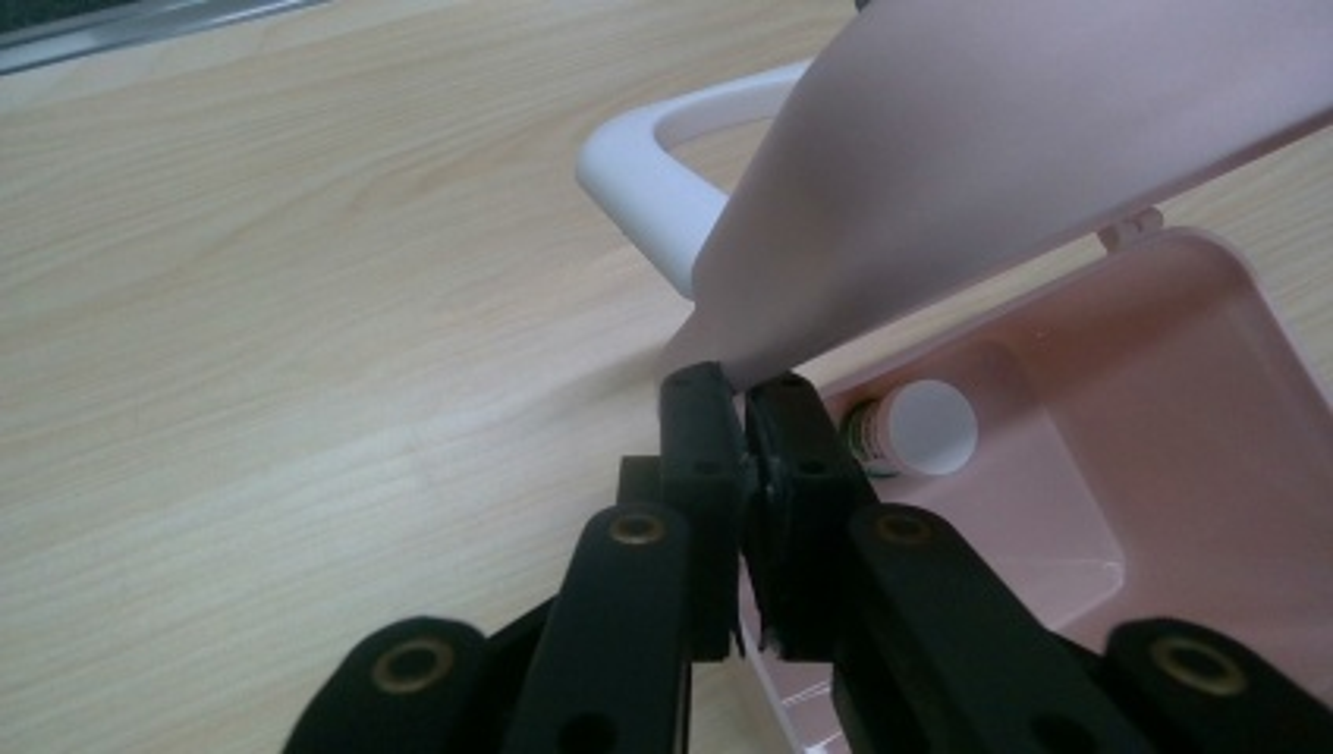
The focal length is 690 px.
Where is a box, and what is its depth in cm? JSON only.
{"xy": [1196, 409], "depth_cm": 27.6}
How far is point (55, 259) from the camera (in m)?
0.305
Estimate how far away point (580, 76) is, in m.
0.357
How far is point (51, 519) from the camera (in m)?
0.285
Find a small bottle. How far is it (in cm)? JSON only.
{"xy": [919, 428], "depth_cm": 28.1}
